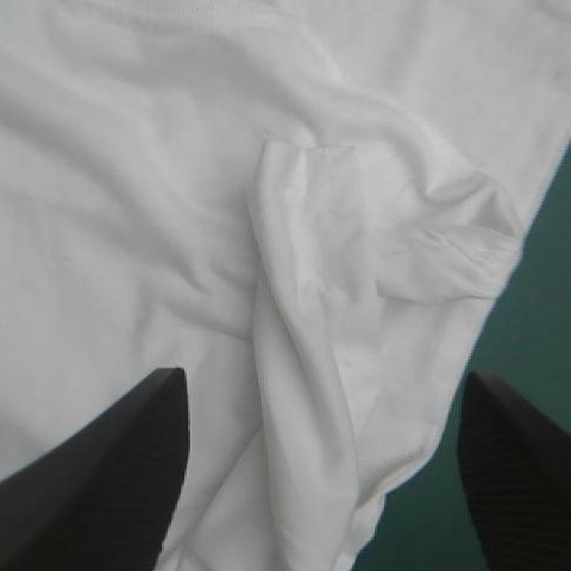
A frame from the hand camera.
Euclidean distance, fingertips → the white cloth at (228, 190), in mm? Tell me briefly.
The gap from the gripper tips to the white cloth at (228, 190) is around 171 mm.

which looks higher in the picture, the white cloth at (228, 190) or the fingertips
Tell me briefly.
The white cloth at (228, 190) is higher in the picture.

